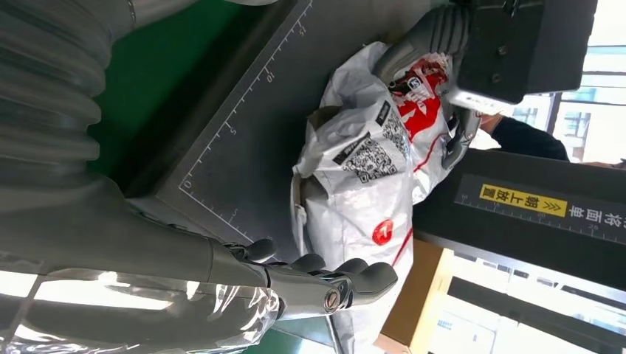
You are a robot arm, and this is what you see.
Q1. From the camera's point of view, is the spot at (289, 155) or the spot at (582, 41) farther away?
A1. the spot at (582, 41)

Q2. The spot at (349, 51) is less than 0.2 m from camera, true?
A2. no

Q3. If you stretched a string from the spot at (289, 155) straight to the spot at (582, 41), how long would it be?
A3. approximately 0.659 m

